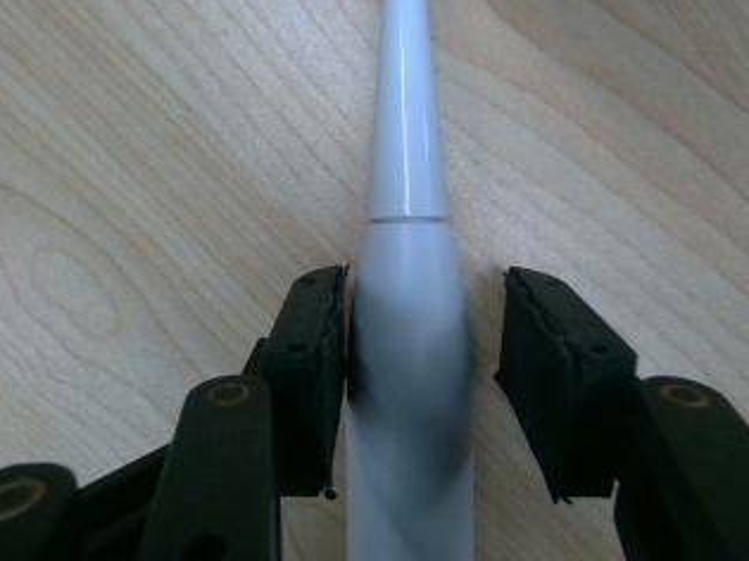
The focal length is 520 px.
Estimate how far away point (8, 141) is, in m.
0.11
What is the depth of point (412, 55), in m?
0.09
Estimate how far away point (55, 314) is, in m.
0.11
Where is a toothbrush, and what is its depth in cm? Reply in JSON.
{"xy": [410, 391], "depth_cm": 8.0}
